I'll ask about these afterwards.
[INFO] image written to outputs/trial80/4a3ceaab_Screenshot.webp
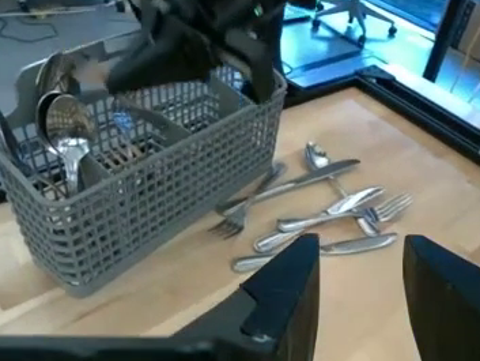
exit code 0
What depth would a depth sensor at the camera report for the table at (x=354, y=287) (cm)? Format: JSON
{"result_cm": 49.1}
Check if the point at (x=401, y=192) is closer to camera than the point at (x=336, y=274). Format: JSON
{"result": false}
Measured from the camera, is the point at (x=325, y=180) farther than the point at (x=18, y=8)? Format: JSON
{"result": false}
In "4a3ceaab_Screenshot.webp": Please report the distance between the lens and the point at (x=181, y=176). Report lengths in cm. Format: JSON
{"result_cm": 46.7}
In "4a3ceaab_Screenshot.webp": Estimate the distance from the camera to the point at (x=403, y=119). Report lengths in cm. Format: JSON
{"result_cm": 78.4}
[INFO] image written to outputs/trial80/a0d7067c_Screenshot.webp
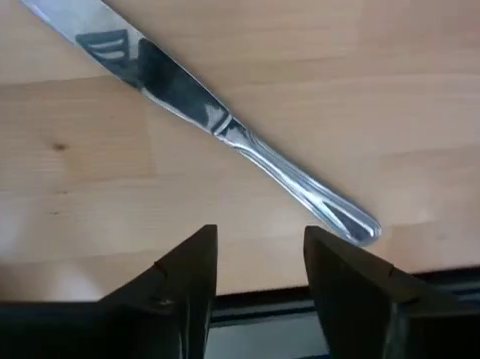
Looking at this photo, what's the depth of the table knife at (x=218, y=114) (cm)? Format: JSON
{"result_cm": 13.8}
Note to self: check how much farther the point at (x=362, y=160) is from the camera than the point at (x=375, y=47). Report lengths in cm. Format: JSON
{"result_cm": 3.0}
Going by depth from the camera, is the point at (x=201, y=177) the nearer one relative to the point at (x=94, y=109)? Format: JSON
{"result": false}
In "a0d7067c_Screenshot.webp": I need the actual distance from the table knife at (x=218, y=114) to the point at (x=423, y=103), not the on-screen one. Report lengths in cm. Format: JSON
{"result_cm": 9.6}
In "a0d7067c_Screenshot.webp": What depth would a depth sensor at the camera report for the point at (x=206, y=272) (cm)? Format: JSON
{"result_cm": 8.4}
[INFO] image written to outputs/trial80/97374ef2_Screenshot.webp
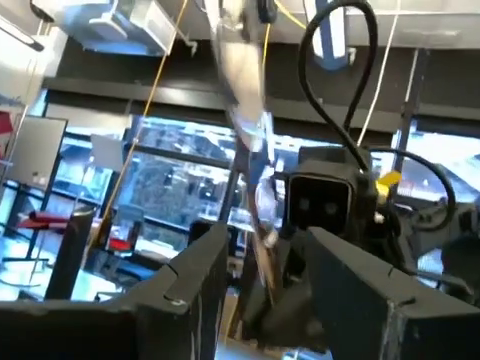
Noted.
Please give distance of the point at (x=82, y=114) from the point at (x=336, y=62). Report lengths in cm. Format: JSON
{"result_cm": 328.5}
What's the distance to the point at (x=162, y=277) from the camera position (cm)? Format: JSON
{"result_cm": 6.8}
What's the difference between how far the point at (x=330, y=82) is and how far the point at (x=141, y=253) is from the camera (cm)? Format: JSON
{"result_cm": 113.2}
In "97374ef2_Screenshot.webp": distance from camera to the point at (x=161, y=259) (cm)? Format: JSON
{"result_cm": 199.5}
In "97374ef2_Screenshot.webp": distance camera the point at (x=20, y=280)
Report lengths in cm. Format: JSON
{"result_cm": 291.9}
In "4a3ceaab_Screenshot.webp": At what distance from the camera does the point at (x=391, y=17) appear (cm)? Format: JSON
{"result_cm": 335.4}
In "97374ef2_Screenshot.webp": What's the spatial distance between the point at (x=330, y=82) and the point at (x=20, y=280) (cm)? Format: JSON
{"result_cm": 348.2}
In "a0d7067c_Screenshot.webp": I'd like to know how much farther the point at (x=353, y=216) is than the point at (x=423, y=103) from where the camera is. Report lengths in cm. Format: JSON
{"result_cm": 2.5}
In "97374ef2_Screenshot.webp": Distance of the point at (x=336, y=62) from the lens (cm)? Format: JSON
{"result_cm": 230.1}
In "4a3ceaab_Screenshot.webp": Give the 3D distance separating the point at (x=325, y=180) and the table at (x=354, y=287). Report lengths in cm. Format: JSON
{"result_cm": 18.6}
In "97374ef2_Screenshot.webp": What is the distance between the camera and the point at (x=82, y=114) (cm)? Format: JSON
{"result_cm": 413.5}
